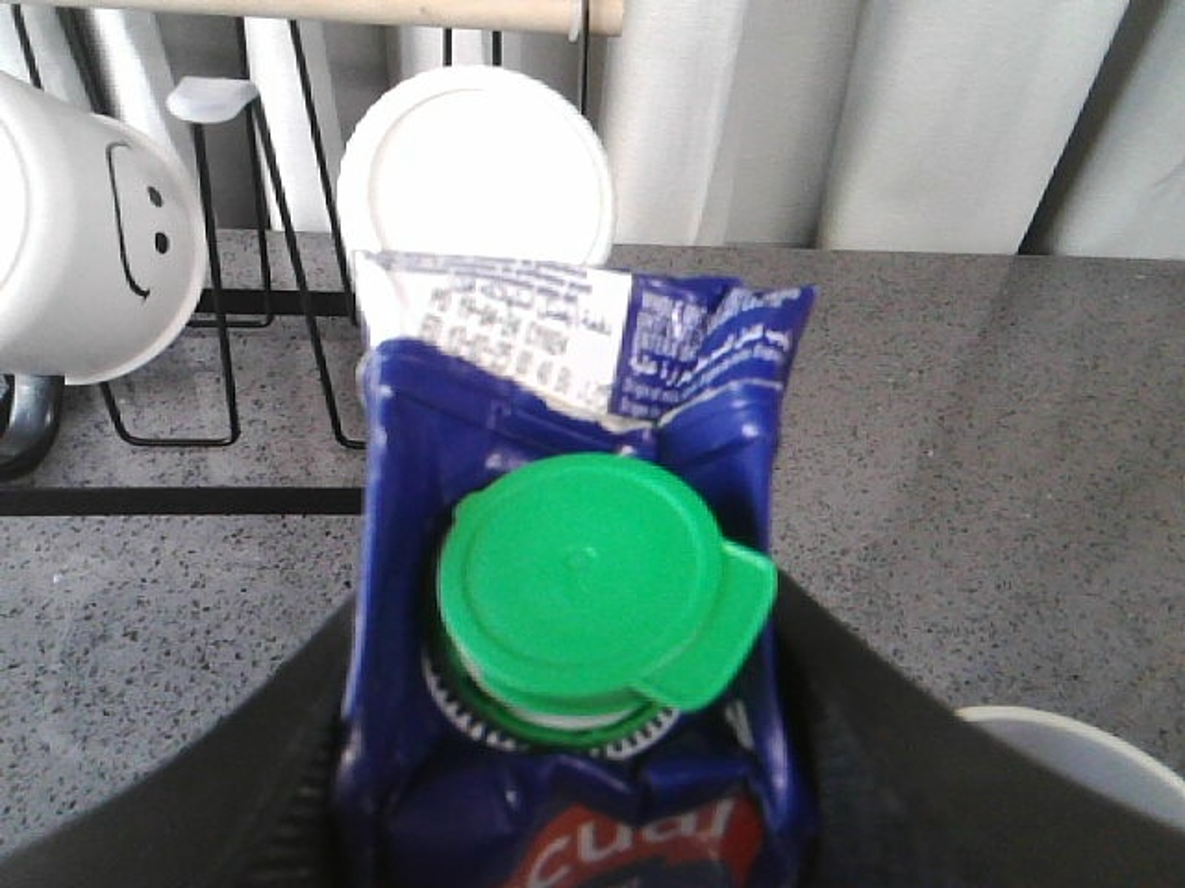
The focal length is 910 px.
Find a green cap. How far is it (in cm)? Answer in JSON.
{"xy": [598, 600], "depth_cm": 8.5}
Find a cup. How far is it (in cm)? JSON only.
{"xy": [1076, 750], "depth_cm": 19.8}
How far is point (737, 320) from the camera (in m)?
0.099
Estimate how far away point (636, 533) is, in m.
0.087
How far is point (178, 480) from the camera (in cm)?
35.0
